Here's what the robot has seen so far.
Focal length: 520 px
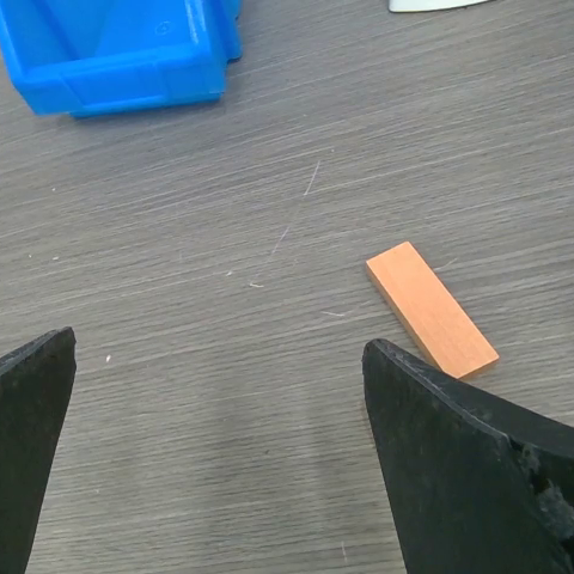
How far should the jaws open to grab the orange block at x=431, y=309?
28 millimeters
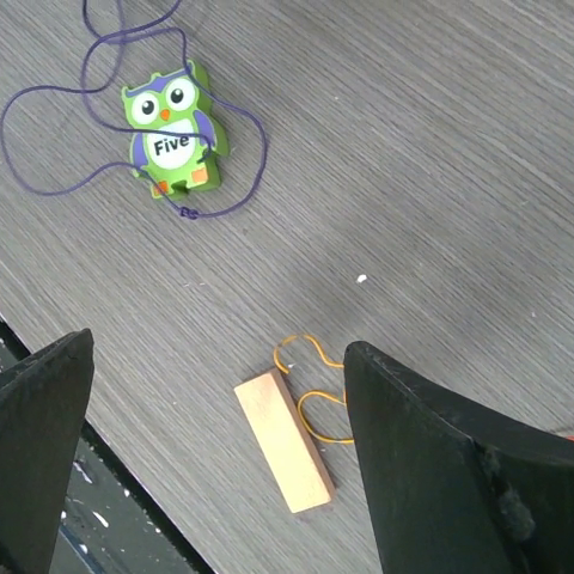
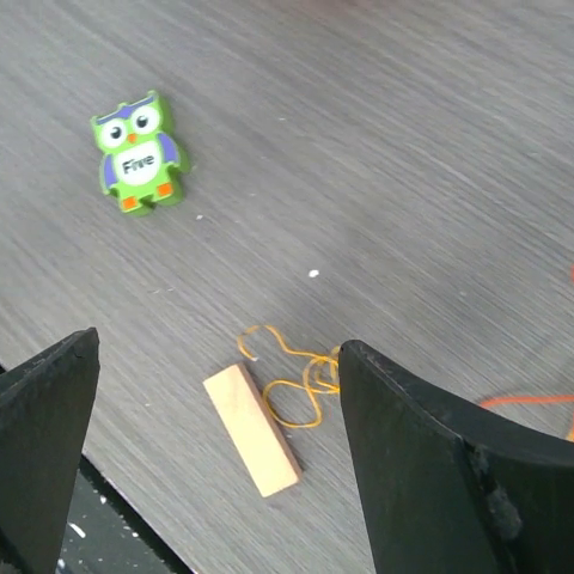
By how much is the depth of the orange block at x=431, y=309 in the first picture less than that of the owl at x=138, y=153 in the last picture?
72 millimeters
